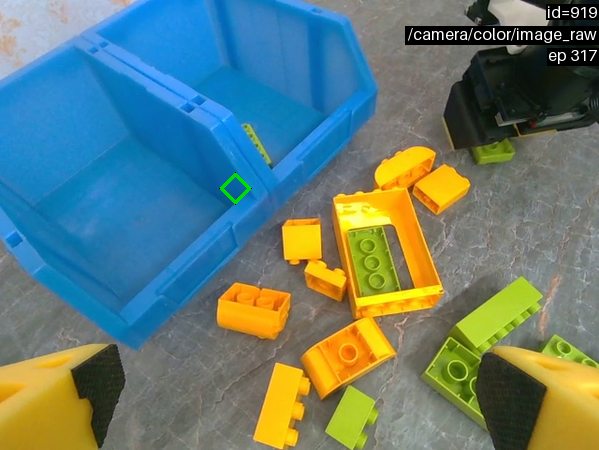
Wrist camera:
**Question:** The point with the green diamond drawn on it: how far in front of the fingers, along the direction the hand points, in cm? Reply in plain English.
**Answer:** About 21.9 cm, forward only.

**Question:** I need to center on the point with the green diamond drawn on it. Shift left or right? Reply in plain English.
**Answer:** That's left.

